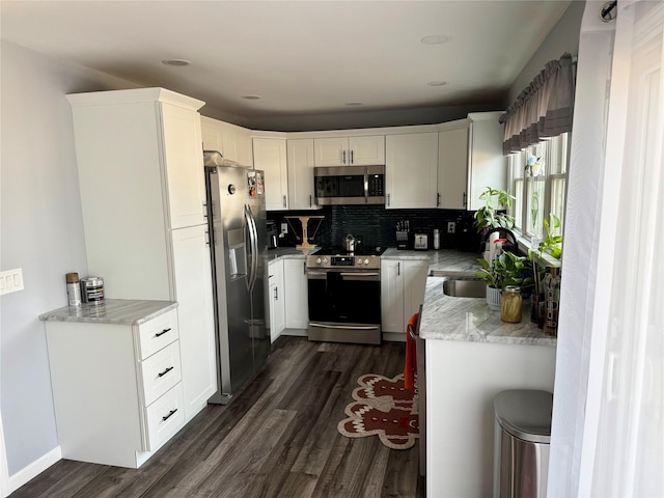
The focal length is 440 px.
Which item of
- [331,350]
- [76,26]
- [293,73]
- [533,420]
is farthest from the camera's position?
[331,350]

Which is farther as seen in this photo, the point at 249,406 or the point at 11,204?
the point at 249,406

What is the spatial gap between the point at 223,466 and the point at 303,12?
252 centimetres

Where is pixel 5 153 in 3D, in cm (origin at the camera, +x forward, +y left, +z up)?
(237, 176, 52)

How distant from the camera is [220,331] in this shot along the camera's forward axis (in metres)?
3.36

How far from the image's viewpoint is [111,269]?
9.58 ft

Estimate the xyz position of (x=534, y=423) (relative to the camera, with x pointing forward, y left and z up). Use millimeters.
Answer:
(1744, -807, -695)

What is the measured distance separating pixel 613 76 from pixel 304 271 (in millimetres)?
3573

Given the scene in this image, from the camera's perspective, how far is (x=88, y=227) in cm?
289

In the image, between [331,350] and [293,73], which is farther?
[331,350]

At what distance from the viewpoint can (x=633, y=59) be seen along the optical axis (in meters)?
1.27

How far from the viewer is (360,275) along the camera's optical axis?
175 inches

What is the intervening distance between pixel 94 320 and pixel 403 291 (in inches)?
112

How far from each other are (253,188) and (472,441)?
251 centimetres

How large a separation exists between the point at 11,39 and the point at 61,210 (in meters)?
0.96

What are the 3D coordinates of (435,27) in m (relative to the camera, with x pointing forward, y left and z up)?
(2.34, -0.55, 1.18)

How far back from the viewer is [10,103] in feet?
7.86

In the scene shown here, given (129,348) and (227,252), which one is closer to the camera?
(129,348)

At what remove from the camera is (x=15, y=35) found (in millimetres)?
2295

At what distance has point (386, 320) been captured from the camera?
4527mm

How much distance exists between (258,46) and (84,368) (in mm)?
2169

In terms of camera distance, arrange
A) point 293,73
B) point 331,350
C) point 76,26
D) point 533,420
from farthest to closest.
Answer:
point 331,350 → point 293,73 → point 76,26 → point 533,420

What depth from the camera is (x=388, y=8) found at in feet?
6.79
